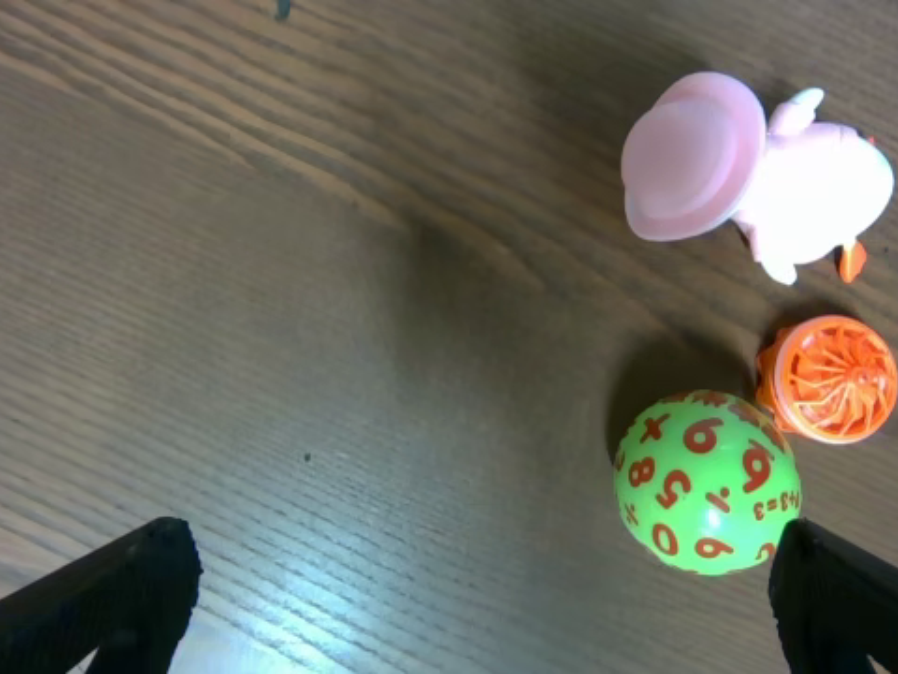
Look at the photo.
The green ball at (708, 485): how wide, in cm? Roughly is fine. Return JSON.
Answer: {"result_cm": 6}
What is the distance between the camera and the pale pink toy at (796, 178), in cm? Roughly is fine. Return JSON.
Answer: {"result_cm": 24}
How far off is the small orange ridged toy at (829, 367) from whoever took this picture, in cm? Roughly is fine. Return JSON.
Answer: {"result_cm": 24}
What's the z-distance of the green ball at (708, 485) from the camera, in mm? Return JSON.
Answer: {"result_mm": 198}
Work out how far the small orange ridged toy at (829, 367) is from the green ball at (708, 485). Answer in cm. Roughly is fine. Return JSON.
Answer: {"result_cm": 9}
